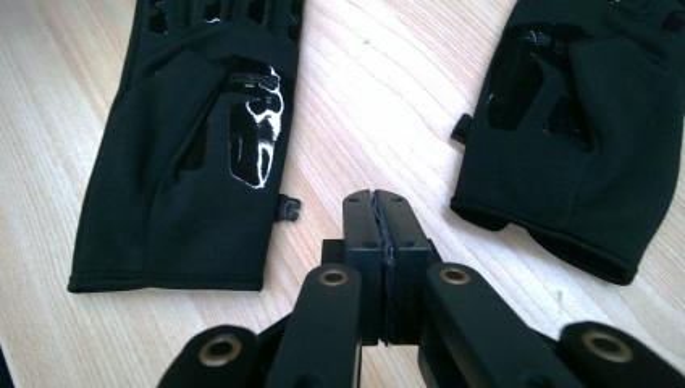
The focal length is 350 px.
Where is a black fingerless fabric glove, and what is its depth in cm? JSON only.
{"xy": [181, 202], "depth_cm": 16.3}
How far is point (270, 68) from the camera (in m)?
0.188
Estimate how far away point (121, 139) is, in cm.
17.5
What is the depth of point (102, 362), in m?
0.156
